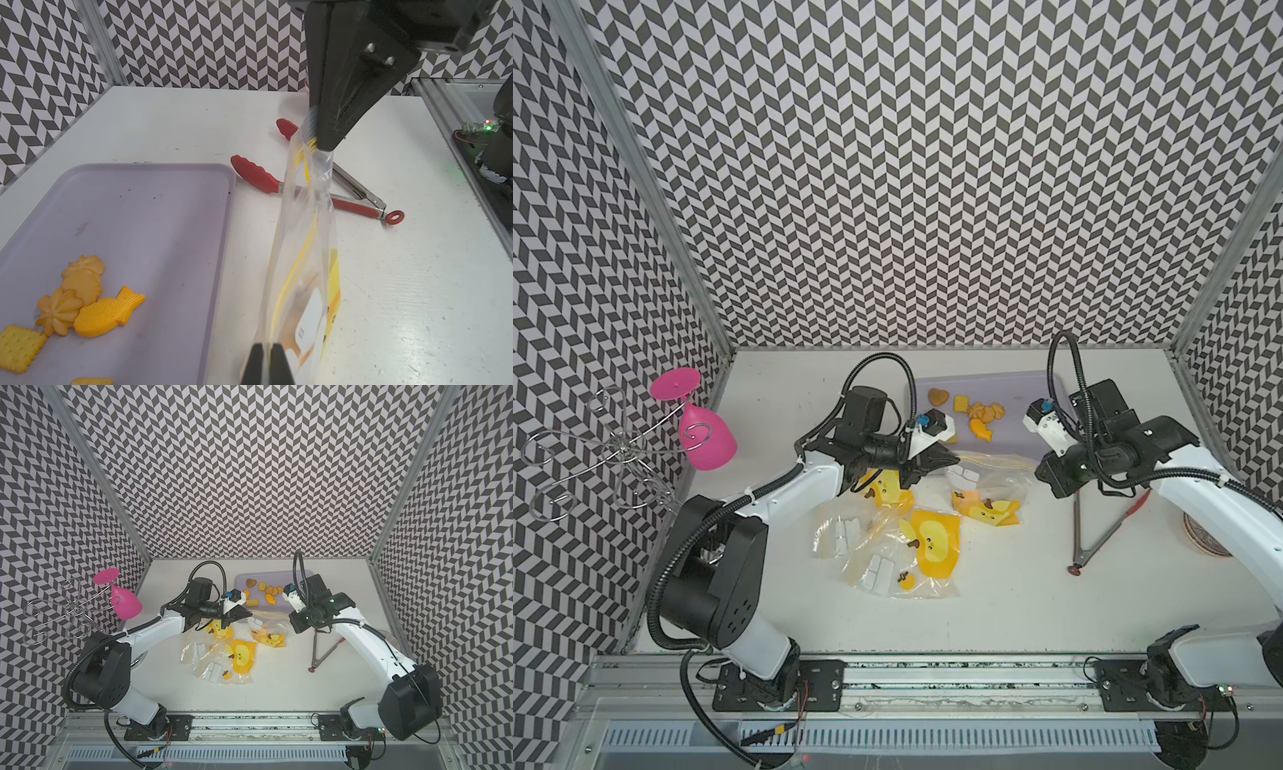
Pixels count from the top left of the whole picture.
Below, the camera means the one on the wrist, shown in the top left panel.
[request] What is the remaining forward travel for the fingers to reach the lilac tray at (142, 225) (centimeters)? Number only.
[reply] 23.3
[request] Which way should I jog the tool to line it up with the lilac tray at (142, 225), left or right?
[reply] left
